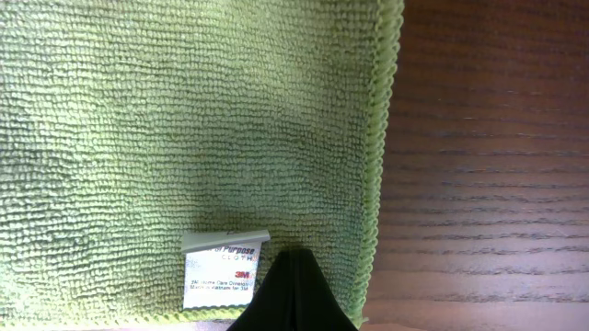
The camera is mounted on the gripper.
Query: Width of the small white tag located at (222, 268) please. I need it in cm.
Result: 2.1
